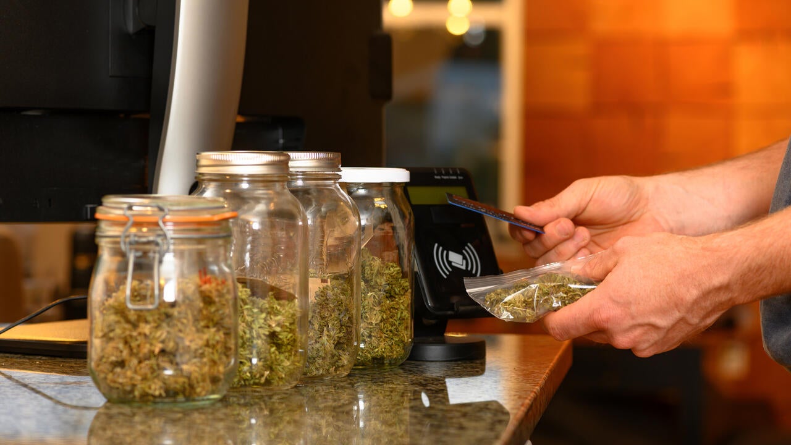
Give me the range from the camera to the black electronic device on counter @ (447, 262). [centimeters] About 110.2 centimeters
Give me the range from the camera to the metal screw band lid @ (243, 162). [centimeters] About 90.2 centimeters
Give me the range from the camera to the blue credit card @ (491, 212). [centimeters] About 107.9 centimeters
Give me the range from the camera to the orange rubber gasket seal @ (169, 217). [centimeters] About 85.2 centimeters
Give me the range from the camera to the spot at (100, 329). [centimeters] About 86.2 centimeters
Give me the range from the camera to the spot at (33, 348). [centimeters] About 108.2 centimeters
